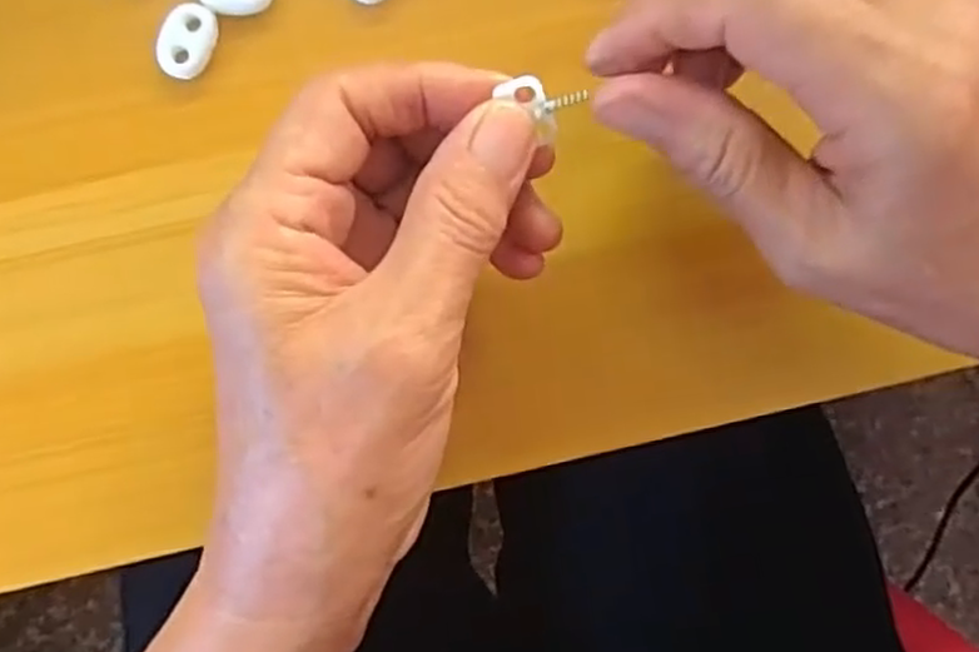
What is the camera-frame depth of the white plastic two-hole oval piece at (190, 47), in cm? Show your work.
Edge pixels: (186, 3), (186, 82)
True size across the view ≈ 2.4 cm
Size in the image = 82 − 3 = 79 px
Focal length ≈ 870 px
Distance = focal length × true size ÷ size in the image = 870 × 2.4 ÷ 79 = 26.4 cm
